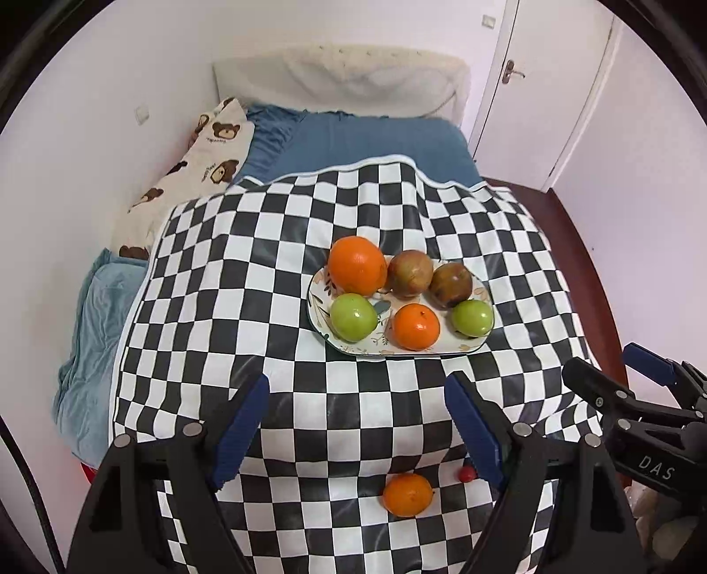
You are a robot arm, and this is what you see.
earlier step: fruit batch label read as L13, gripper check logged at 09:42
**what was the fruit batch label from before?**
the batch label was L13.

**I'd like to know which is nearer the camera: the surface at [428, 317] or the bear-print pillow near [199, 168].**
surface at [428, 317]

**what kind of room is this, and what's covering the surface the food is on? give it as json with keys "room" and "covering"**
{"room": "bedroom", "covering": "black and white checkered cloth"}

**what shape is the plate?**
it's an oval.

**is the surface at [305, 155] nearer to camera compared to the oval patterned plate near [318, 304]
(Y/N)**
N

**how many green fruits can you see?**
there are two green fruits.

